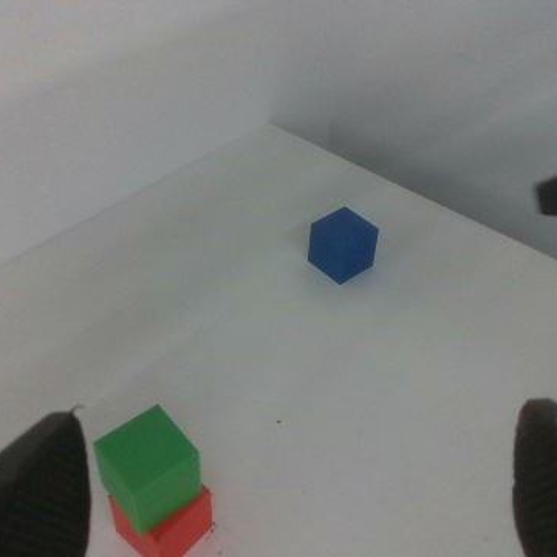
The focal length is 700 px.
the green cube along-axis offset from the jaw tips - 27.6 centimetres
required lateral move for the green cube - left
